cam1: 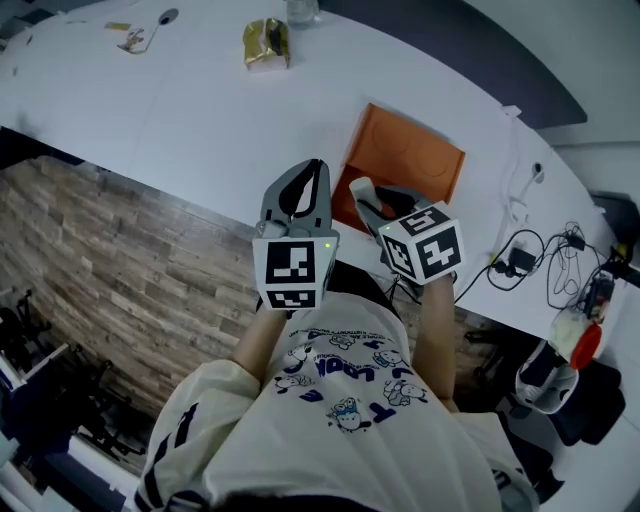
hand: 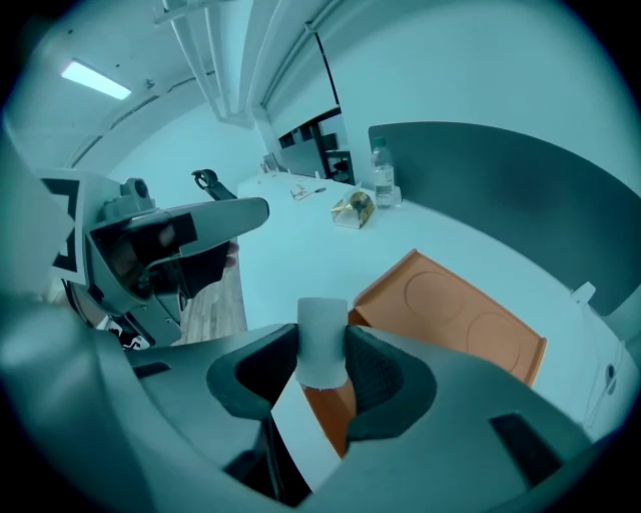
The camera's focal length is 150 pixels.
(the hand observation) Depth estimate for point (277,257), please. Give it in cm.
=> approximately 45.8 centimetres
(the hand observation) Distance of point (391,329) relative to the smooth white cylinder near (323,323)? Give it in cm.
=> approximately 12.0 centimetres
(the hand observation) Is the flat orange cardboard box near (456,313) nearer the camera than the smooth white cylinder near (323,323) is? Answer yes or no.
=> no
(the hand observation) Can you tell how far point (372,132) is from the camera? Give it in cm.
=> approximately 40.2 centimetres
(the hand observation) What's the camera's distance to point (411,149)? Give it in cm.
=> approximately 33.4 centimetres
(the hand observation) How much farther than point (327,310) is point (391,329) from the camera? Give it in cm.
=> approximately 7.0 centimetres
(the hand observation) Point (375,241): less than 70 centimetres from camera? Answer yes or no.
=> yes
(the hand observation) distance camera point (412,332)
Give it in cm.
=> approximately 15.6 centimetres
